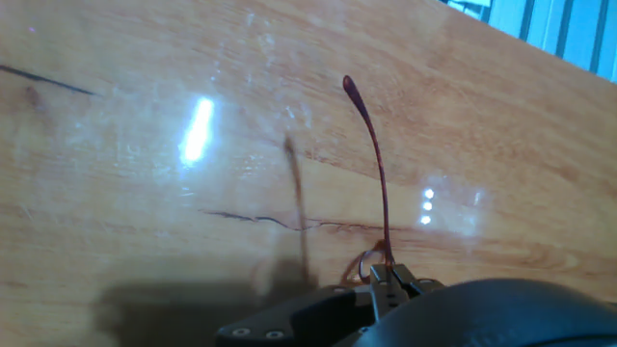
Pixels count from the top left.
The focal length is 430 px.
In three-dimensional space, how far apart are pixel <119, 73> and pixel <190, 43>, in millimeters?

53 millimeters

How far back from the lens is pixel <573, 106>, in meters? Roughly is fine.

0.42 meters

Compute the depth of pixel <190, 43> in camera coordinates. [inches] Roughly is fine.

12 inches

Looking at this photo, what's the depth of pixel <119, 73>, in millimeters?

296 millimeters

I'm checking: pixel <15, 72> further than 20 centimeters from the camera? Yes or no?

yes

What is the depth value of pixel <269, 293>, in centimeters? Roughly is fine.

32 centimeters

